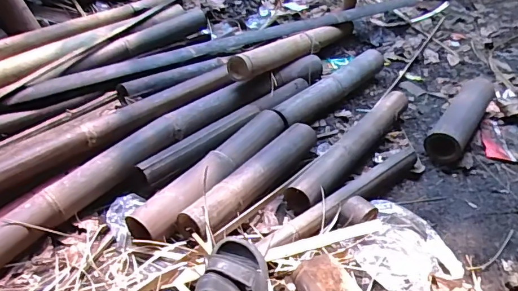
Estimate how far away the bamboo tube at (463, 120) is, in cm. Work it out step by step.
Edge pixels: (489, 80), (434, 162)
Real span ≈ 25.6 cm
Apparent span = √((489 - 434)² + (162 - 80)²) = 99 px
Focal length ≈ 440 px
Distance from the camera = focal length · real span / apparent span = 440 · 25.6 / 99 = 113.8 cm
